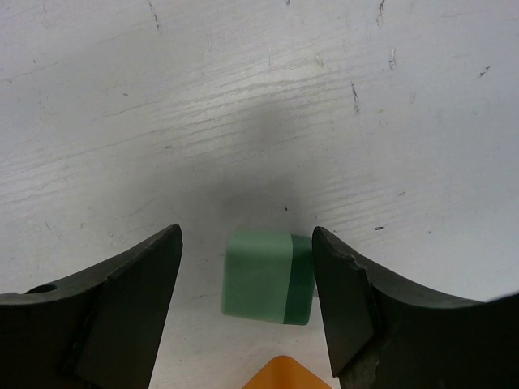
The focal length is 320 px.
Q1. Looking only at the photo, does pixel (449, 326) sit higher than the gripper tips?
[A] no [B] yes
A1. A

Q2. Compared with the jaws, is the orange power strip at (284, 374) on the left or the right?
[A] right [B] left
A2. A

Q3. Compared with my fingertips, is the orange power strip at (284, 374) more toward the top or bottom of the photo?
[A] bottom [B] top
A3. A

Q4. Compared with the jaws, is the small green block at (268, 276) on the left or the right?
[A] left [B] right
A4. B

